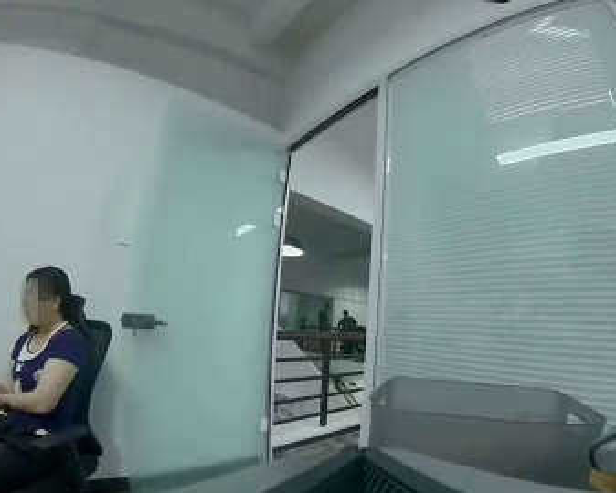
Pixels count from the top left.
> Tell me how far into the scene the point at (269, 84) sits, measured from the camera. Use a full sentence.
The depth of the point at (269, 84) is 2.41 metres.
> From where the camera sits, does the point at (547, 428) lie nearer than the point at (412, 108)? Write 1 for yes and 0 for no.
1
> What's the length of the vector from the basket at (487, 420) to the point at (269, 84)? Use a full sentence.
As the crow flies, the basket at (487, 420) to the point at (269, 84) is 2.77 metres.
> Which lies at a shorter distance from the camera: the point at (205, 198) or the basket at (487, 420)? Use a full sentence.
Between the point at (205, 198) and the basket at (487, 420), the one closer to the camera is the basket at (487, 420).
> How far is the point at (412, 108) located from the point at (547, 428)? Use a full sentence.
A string stretched from the point at (412, 108) to the point at (547, 428) would measure 1.40 metres.
> Depth check: is the point at (123, 388) in front of the point at (280, 362) from the camera's point of view? Write 1 for yes and 0 for no.
1
> distance camera the point at (569, 428)
Use a full sentence.
From where the picture was taken, the point at (569, 428) is about 0.20 metres away.
